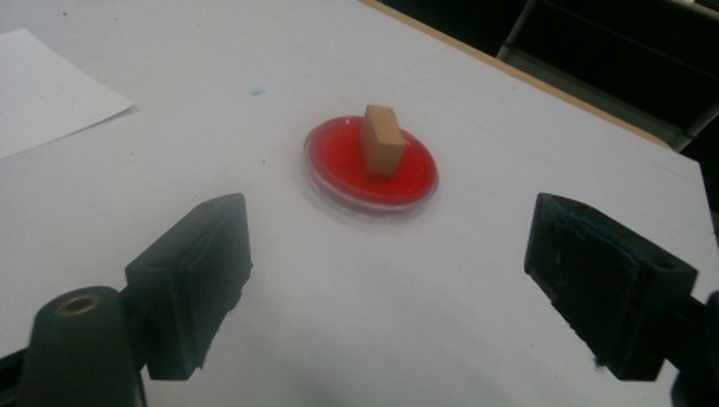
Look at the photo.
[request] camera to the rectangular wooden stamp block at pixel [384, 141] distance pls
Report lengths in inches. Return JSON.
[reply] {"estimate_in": 7.2}
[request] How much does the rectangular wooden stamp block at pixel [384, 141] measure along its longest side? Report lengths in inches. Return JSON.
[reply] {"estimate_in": 1.6}
